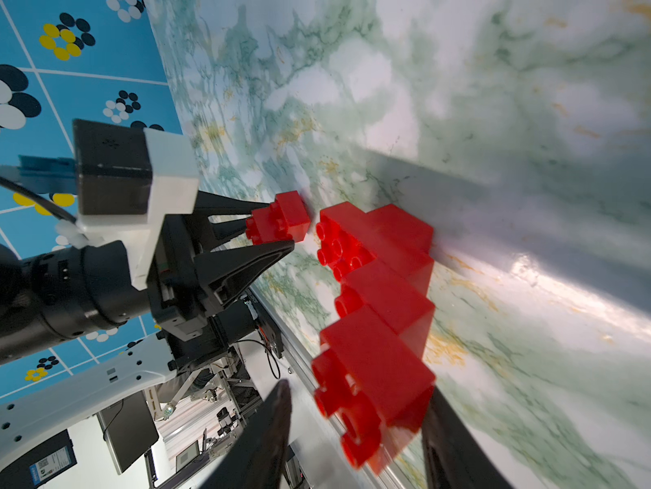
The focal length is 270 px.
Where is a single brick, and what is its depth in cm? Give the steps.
Pixel: (280, 216)
Opposite edges: (276, 195), (279, 240)
Size in the image = √((279 - 276)² + (240 - 195)²) = 45 px
True size ≈ 3.5 cm
Distance = focal length × true size / size in the image = 270 × 3.5 / 45 = 21.0 cm
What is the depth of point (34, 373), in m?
0.573
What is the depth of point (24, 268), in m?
0.169
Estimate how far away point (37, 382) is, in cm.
58.1
